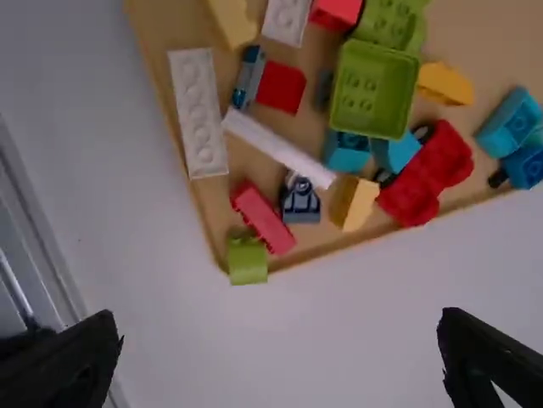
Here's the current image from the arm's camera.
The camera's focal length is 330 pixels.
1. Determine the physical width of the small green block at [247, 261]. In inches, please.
1.3 in
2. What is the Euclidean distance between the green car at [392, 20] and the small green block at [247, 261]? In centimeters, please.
22.3 cm
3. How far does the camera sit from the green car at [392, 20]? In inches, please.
10.0 in
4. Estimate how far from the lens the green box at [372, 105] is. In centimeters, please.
26.1 cm
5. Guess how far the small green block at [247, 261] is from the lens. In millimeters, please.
280 mm
